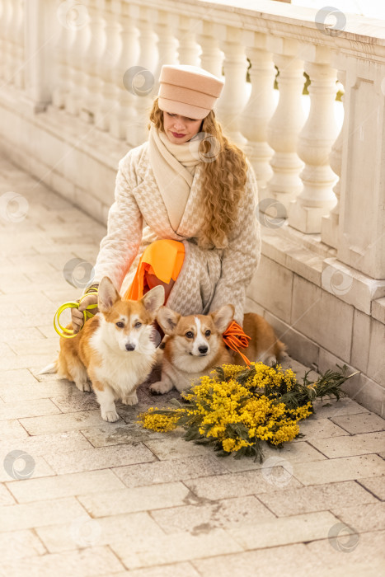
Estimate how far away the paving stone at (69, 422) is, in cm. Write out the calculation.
Edges: (23, 427), (101, 417)
Real size ≈ 35.5 cm
Size in the image = sqrt((101 - 23)^2 + (427 - 417)^2) = 79 px
Focal length ≈ 1640 px
Depth = focal length * real size / size in the image = 1640 * 35.5 / 79 = 737.0 cm
